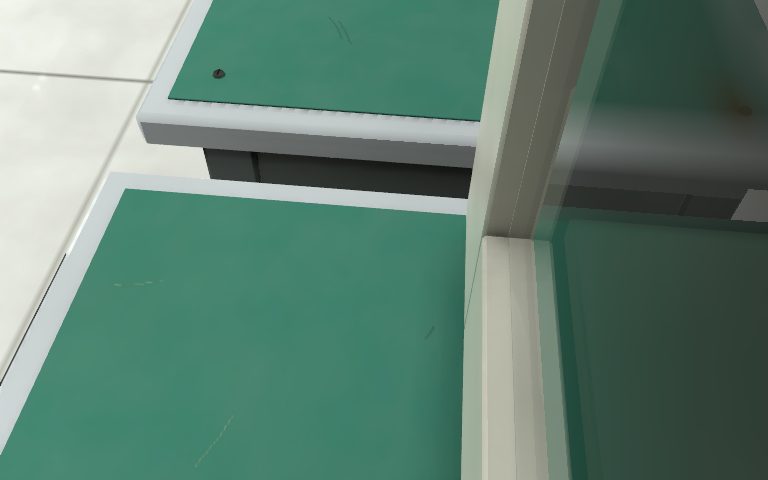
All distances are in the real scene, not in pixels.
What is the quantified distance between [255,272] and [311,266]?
3.2 centimetres

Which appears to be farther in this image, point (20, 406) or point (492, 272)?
point (20, 406)

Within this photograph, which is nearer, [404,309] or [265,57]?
[404,309]

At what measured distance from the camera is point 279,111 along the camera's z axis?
0.484 metres

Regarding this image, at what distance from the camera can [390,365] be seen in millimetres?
353

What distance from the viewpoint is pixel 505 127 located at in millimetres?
227

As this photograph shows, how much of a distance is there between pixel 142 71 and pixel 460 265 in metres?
1.604

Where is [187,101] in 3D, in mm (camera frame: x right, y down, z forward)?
(-140, -99, 490)

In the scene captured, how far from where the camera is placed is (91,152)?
62.34 inches

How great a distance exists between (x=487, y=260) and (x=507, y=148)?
46mm

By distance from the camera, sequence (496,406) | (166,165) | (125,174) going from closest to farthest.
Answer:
(496,406)
(125,174)
(166,165)

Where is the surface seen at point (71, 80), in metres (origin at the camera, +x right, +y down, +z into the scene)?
(-0.797, -0.407, 1.753)

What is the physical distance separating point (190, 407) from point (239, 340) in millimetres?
43

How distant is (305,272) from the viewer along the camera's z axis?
0.391 meters

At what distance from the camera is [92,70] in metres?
1.781

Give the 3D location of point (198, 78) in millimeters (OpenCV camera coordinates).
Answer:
(-136, -118, 504)

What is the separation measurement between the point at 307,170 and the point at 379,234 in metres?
0.133

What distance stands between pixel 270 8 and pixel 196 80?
106 millimetres

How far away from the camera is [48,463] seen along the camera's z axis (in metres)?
0.317

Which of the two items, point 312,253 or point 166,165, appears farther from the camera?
point 166,165

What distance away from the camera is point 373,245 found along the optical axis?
0.404 meters

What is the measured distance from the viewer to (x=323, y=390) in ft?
1.127

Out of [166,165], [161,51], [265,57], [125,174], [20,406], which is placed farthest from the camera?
[161,51]
